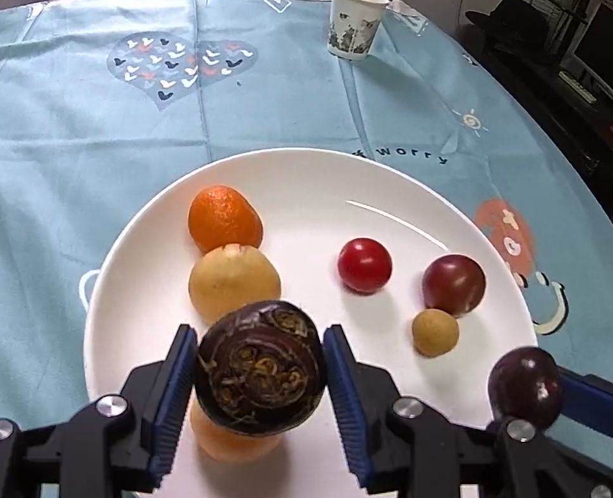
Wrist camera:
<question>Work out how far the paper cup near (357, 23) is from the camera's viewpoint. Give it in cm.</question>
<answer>about 39.9 cm</answer>
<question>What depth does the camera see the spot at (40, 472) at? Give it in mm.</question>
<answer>about 57 mm</answer>
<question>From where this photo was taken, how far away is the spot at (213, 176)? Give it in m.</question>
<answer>about 0.230 m</answer>
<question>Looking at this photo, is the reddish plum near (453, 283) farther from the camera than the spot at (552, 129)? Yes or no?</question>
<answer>no</answer>
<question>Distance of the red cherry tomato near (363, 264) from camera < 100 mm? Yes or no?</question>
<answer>no</answer>
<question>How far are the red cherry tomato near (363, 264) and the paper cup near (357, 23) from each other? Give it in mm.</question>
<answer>about 326 mm</answer>
